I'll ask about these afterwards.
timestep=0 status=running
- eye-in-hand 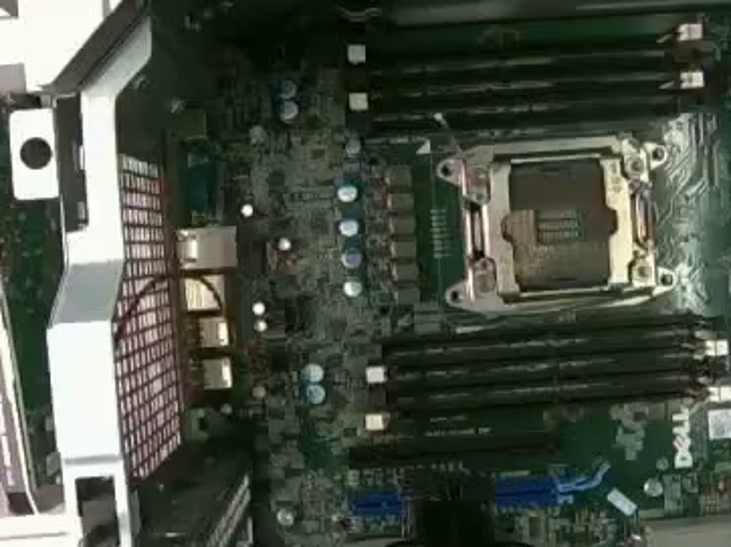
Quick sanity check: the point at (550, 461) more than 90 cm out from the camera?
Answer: No
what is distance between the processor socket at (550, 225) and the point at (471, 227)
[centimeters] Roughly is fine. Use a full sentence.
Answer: The distance separating the processor socket at (550, 225) and the point at (471, 227) is roughly 4 cm.
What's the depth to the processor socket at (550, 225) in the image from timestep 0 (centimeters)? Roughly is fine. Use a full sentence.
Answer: The distance between the lens and the processor socket at (550, 225) in the image from timestep 0 is 35 cm.
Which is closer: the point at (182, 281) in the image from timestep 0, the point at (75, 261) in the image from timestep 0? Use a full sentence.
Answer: Looking at the point at (182, 281) in the image from timestep 0 and the point at (75, 261) in the image from timestep 0, what sits nearer the lens is the point at (75, 261) in the image from timestep 0.
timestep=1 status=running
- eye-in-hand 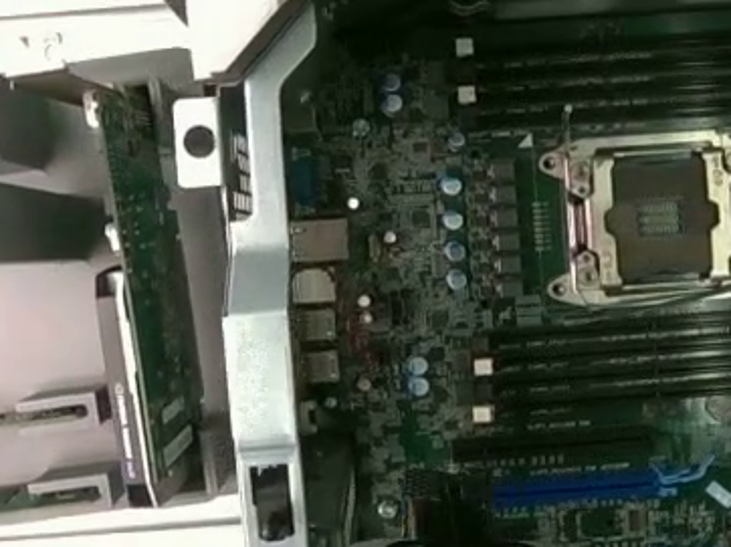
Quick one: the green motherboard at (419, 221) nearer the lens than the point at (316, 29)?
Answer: No
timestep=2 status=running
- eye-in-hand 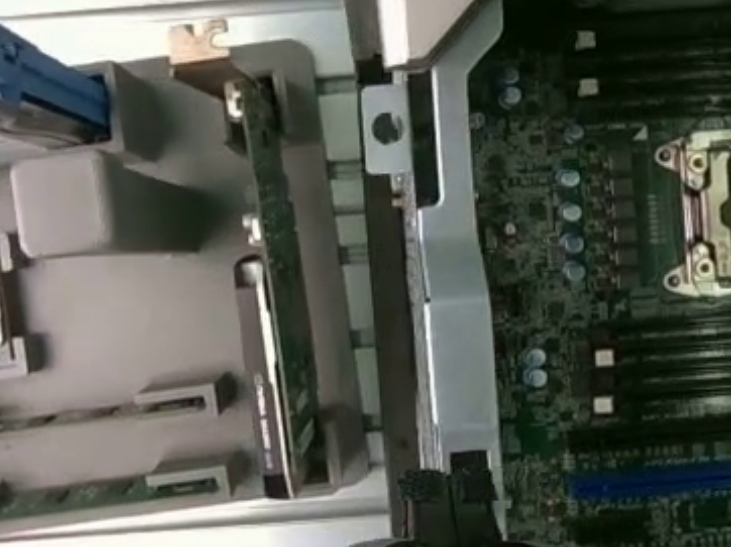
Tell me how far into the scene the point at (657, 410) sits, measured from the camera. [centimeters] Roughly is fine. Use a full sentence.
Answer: From where the picture was taken, the point at (657, 410) is about 35 cm away.
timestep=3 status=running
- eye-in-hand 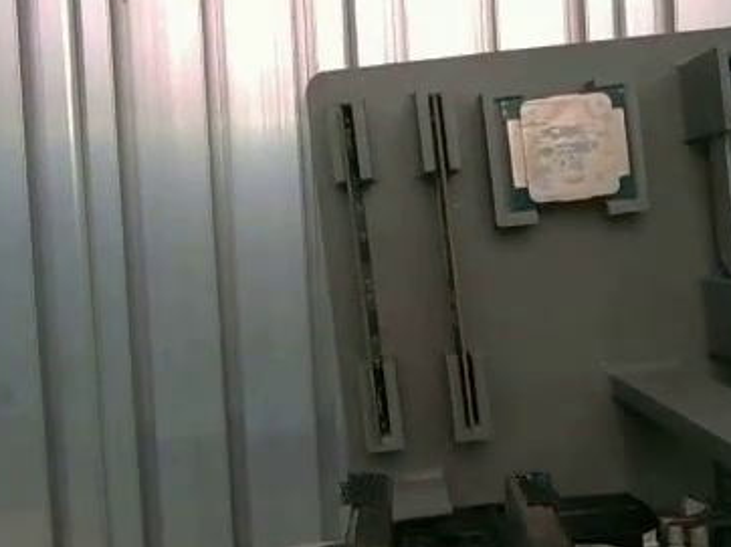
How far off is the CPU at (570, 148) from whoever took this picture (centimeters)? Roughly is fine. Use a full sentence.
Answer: The CPU at (570, 148) lies at roughly 33 cm from the camera.
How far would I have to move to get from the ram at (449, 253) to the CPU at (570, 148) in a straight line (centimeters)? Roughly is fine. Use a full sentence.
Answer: The straight-line distance between the ram at (449, 253) and the CPU at (570, 148) is 7 cm.
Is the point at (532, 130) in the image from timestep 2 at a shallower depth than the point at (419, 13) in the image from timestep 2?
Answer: No
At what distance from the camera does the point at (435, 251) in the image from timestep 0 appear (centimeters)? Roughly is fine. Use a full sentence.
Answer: Along the camera's viewing axis, the point at (435, 251) in the image from timestep 0 is 35 cm out.
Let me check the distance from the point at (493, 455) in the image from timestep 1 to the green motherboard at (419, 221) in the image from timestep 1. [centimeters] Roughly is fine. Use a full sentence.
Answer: A string stretched from the point at (493, 455) in the image from timestep 1 to the green motherboard at (419, 221) in the image from timestep 1 would measure 11 cm.
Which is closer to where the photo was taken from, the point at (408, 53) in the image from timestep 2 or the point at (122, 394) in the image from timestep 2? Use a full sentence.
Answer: Of the point at (408, 53) in the image from timestep 2 and the point at (122, 394) in the image from timestep 2, the shallower in depth is the point at (408, 53) in the image from timestep 2.
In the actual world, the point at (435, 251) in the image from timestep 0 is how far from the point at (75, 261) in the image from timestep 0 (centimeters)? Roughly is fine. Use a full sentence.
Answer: Going straight from the point at (435, 251) in the image from timestep 0 to the point at (75, 261) in the image from timestep 0 covers 17 cm.
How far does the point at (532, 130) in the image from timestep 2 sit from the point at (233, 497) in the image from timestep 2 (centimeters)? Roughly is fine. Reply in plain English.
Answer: Straight-line distance, the point at (233, 497) in the image from timestep 2 to the point at (532, 130) in the image from timestep 2: 21 cm.
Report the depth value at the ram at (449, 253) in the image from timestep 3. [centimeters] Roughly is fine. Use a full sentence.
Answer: From the look of it, the ram at (449, 253) in the image from timestep 3 is 34 cm from the camera.
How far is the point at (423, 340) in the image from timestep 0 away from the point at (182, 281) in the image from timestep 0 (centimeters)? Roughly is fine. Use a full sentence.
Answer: The point at (423, 340) in the image from timestep 0 and the point at (182, 281) in the image from timestep 0 sit about 11 cm from each other.
